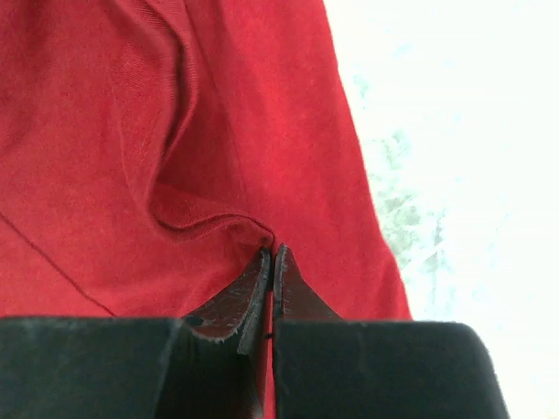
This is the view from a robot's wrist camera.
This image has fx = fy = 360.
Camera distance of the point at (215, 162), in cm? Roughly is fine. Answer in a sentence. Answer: From where the picture was taken, the point at (215, 162) is about 19 cm away.
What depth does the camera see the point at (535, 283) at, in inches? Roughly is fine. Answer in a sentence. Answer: Along the camera's viewing axis, the point at (535, 283) is 12 in out.
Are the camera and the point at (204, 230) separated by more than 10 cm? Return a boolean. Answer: True
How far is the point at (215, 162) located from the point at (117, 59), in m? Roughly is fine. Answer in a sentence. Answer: The real-world distance between the point at (215, 162) and the point at (117, 59) is approximately 0.06 m.
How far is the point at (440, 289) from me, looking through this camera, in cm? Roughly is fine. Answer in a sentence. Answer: From where the picture was taken, the point at (440, 289) is about 27 cm away.
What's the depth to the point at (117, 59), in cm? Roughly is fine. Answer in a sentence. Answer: The camera sees the point at (117, 59) at a depth of 16 cm.
